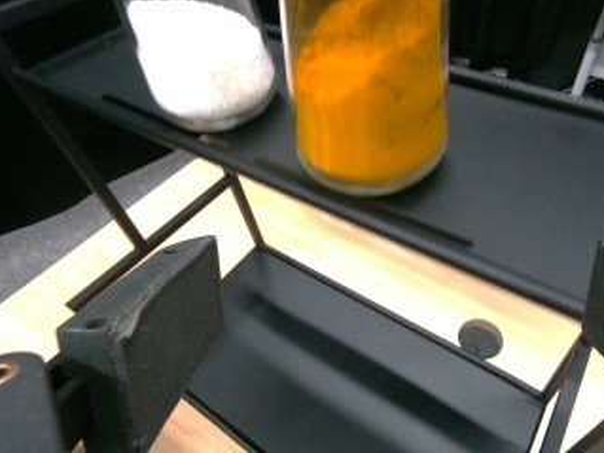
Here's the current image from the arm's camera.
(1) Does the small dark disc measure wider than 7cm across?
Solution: No.
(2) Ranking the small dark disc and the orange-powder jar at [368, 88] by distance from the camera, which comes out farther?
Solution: small dark disc
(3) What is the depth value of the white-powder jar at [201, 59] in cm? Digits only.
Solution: 18.4
